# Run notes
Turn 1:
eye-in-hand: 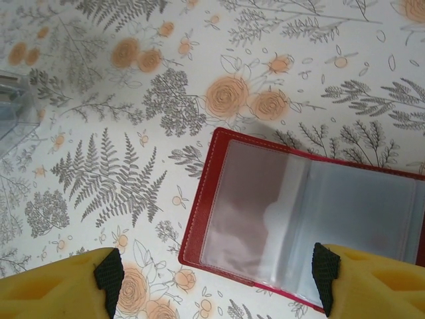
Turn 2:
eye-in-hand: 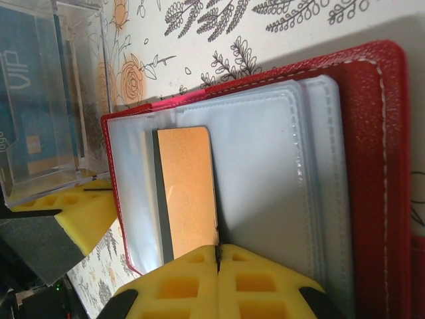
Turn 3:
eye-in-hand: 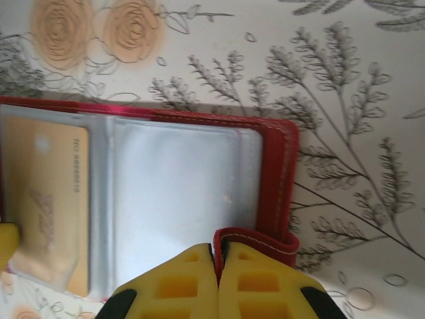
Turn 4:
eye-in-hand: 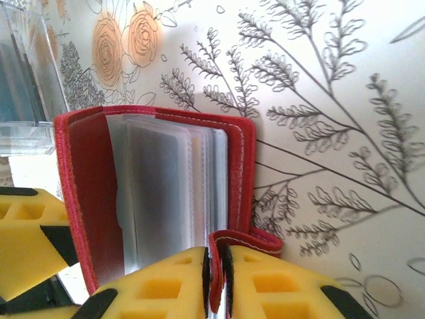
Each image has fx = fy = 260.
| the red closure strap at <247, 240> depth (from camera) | 3.6 inches |
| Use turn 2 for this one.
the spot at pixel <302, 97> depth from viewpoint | 2.4 inches |
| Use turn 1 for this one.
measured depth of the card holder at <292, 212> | 7.3 inches |
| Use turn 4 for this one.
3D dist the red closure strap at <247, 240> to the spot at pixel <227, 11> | 3.2 inches |
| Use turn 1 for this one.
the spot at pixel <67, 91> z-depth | 12.8 inches |
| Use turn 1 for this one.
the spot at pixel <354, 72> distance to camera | 7.9 inches |
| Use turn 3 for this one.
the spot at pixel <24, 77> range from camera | 5.4 inches |
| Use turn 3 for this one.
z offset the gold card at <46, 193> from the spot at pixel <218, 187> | 1.1 inches |
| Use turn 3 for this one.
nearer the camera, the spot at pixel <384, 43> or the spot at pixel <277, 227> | the spot at pixel <384, 43> |
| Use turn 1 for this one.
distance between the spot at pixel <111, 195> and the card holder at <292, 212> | 7.0 inches |
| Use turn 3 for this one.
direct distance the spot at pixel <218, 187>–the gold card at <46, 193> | 3.5 inches |
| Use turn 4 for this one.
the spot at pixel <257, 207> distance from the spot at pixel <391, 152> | 1.9 inches |
